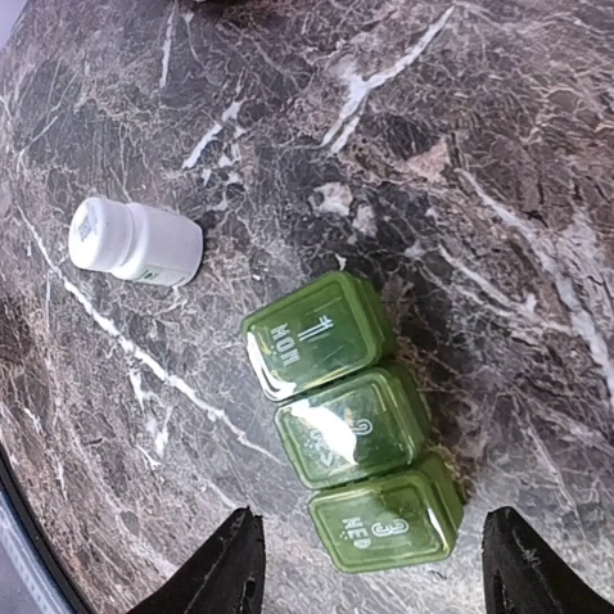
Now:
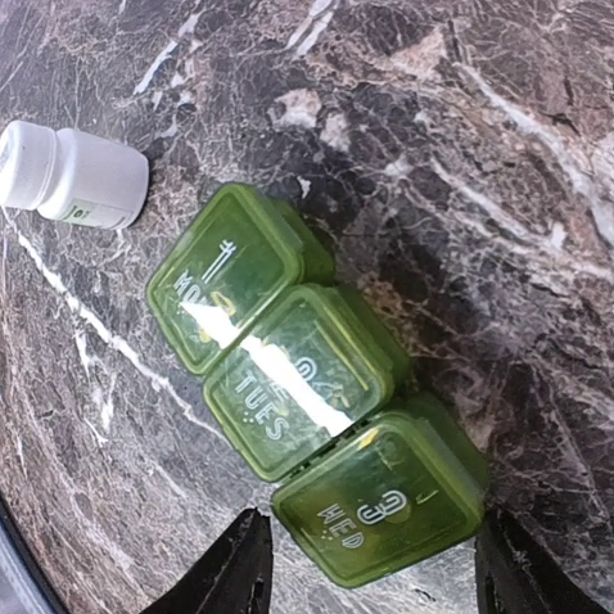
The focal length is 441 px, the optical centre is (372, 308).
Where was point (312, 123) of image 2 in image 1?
[346, 212]
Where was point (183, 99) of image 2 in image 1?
[231, 179]
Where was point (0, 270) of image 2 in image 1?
[43, 311]
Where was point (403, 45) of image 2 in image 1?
[417, 152]
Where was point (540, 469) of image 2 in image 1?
[521, 471]
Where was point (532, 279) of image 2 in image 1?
[512, 334]
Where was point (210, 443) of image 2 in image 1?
[261, 462]
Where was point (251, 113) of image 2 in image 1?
[294, 199]
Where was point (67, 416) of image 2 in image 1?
[118, 443]
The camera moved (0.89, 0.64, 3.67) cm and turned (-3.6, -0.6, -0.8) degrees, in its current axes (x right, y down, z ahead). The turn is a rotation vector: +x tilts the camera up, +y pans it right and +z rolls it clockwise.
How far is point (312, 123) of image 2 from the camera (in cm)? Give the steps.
In image 1: (346, 212)
Lens distortion: too large to triangulate
Estimated depth: about 10.8 cm
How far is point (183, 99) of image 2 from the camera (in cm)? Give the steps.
In image 1: (231, 179)
Lens distortion: too large to triangulate
Estimated depth: about 12.6 cm
